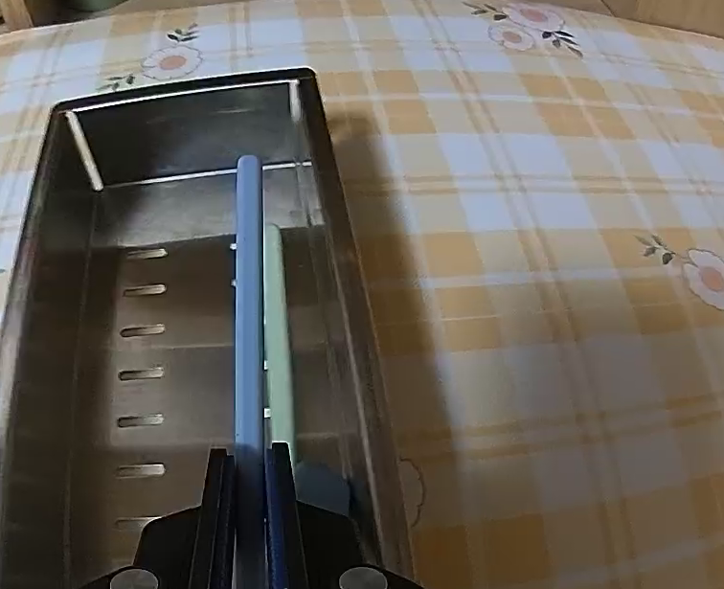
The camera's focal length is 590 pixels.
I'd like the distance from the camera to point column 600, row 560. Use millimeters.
About 151 mm.
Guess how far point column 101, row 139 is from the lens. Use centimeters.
About 19.8 cm.
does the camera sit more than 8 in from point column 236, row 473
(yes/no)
No.
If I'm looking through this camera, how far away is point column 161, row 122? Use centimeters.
About 20.0 cm.
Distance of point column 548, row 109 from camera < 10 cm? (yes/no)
No.
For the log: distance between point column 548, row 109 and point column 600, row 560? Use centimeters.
About 19.9 cm.
